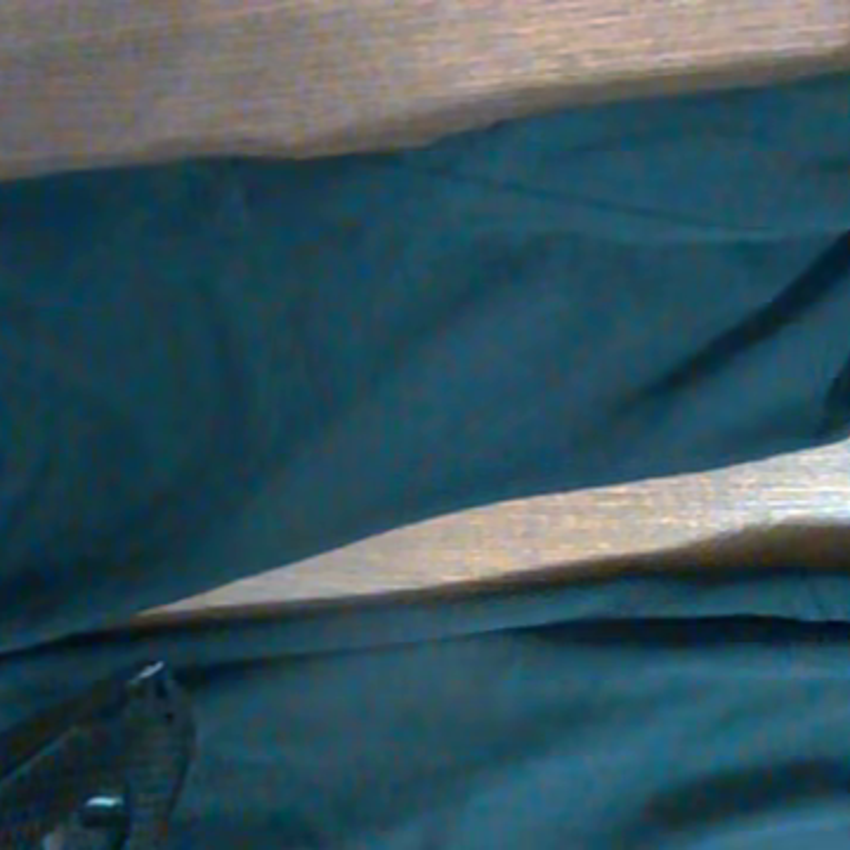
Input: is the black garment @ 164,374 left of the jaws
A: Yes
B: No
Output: A
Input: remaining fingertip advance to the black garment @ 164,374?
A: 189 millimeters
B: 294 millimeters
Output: A
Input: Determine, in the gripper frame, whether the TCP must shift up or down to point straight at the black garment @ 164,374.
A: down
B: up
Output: A
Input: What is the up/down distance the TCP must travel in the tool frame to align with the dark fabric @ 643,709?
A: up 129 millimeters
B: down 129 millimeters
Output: B
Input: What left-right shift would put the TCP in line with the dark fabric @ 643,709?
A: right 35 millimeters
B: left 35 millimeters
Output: A
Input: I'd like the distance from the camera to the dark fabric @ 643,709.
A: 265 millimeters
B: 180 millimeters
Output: A
